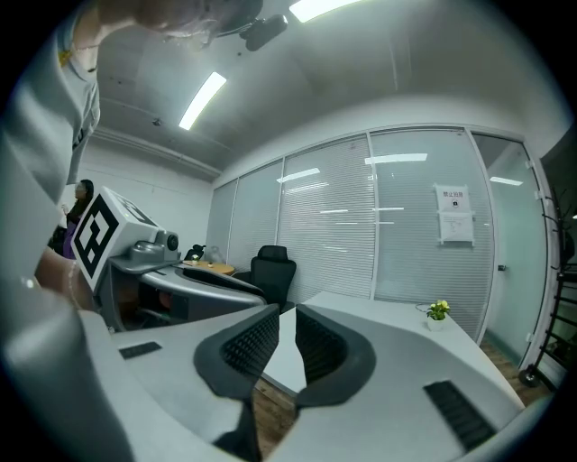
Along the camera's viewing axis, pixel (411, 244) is 0.87 m out.
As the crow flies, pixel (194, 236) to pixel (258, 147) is 2.19 m.
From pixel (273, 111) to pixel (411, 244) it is 2.86 m.
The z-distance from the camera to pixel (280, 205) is 1.67 m.
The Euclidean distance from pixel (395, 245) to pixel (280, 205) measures 1.29 m.
